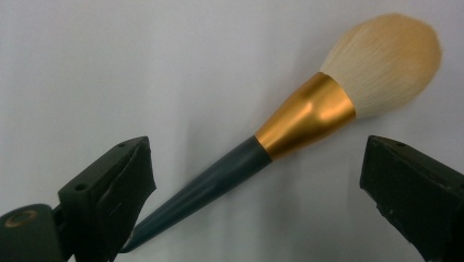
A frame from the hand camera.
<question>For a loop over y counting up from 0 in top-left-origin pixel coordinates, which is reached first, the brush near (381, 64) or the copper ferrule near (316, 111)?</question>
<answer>the brush</answer>
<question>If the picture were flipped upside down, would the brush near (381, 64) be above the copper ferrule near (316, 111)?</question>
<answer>no</answer>
